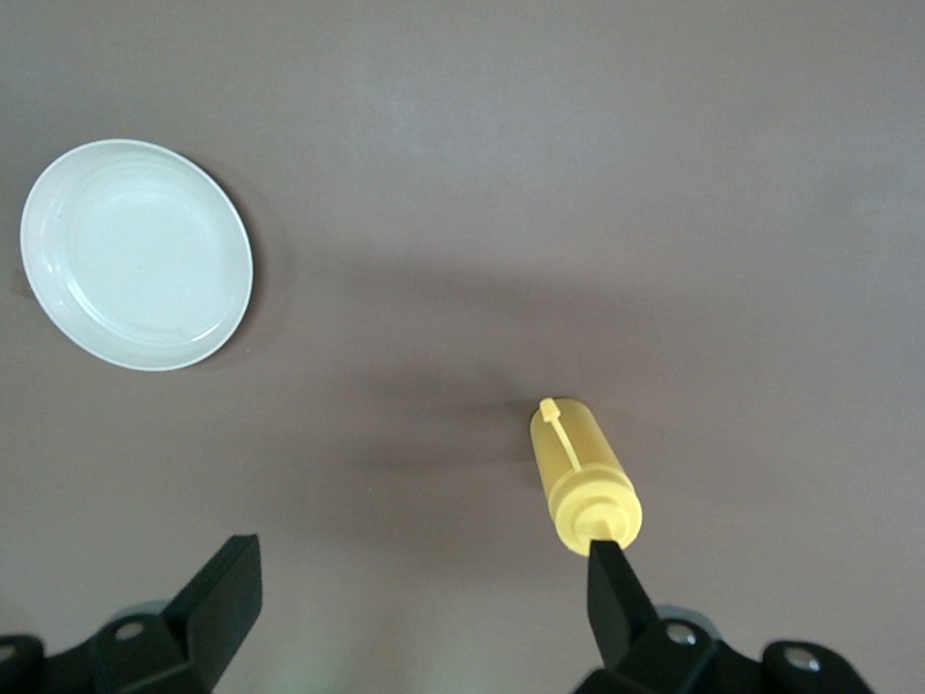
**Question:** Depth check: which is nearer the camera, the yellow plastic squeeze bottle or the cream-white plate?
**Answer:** the yellow plastic squeeze bottle

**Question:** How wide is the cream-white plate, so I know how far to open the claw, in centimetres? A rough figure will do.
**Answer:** 20 centimeters

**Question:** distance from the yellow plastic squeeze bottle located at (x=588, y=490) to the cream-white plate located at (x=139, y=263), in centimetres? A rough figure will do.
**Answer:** 43 centimeters

